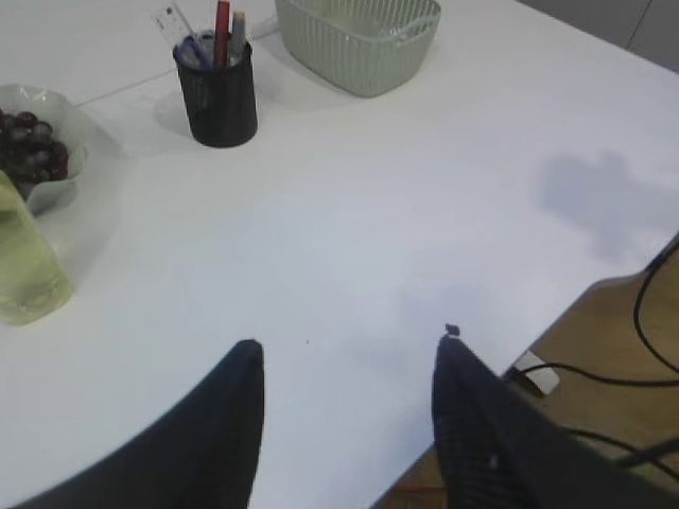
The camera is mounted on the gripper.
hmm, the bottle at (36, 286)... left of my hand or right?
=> left
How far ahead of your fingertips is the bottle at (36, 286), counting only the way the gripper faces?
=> 28.4 centimetres
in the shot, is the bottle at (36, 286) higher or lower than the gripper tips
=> higher
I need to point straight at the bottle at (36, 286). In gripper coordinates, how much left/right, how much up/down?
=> left 25.2 centimetres, down 12.0 centimetres
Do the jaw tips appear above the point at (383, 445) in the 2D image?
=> yes
